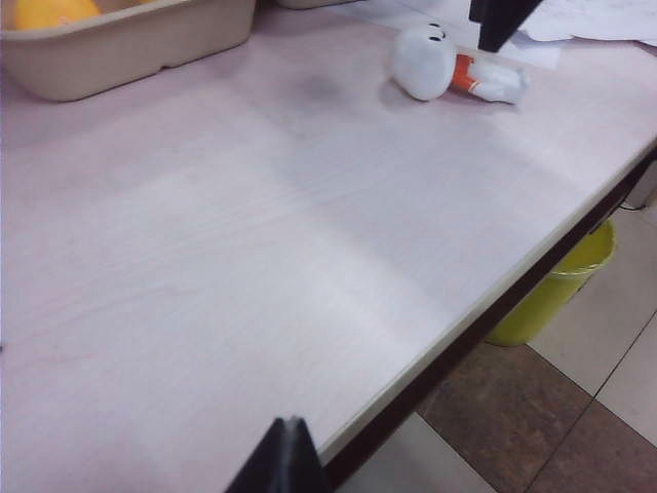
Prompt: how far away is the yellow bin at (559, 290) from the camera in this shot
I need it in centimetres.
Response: 80.7 centimetres

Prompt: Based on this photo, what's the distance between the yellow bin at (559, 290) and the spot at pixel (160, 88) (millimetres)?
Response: 736 millimetres

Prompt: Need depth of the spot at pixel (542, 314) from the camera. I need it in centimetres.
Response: 87.3 centimetres

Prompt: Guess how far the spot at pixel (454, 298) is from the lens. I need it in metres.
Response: 0.201 metres

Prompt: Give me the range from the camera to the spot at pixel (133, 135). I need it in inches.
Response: 10.2 inches

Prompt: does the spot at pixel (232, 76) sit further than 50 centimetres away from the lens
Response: no

